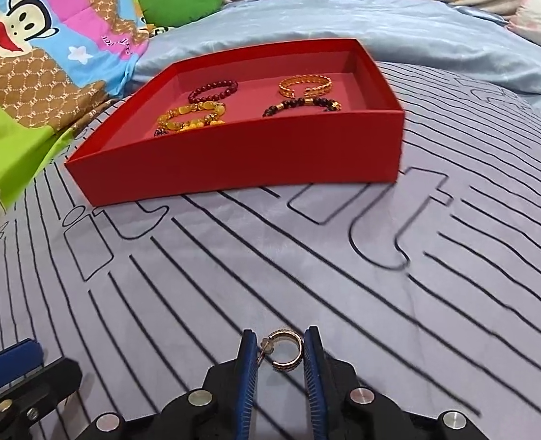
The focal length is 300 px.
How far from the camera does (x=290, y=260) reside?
15.7 cm

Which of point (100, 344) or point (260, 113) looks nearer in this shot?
point (100, 344)

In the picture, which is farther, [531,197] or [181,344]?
[531,197]

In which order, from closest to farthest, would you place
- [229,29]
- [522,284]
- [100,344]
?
[522,284] → [100,344] → [229,29]

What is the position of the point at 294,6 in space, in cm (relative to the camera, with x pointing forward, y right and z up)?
(79.9, 6.8, 69.1)

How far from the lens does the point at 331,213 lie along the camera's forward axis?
17.5cm

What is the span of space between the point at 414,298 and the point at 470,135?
18.1 centimetres

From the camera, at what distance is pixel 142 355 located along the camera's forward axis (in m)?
0.132

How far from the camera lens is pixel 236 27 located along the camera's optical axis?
23.06 inches

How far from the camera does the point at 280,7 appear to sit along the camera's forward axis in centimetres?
83.4

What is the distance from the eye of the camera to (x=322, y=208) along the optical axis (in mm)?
179

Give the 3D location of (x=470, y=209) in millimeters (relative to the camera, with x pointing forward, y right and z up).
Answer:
(160, 123, 11)

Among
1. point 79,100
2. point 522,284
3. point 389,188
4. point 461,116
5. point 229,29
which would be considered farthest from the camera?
point 229,29

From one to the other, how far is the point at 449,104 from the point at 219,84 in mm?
280

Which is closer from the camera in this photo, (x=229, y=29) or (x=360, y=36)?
(x=360, y=36)

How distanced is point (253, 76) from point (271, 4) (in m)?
0.801

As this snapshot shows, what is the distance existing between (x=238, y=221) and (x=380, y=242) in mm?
84

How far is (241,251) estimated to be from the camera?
16.7 centimetres

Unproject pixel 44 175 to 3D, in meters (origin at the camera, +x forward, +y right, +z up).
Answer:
(0.320, -0.298, 0.071)

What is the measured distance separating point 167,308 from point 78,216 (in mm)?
149

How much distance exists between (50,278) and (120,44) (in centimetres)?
63.6

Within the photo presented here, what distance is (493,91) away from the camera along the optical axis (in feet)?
0.986

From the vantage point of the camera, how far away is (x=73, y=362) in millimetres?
113
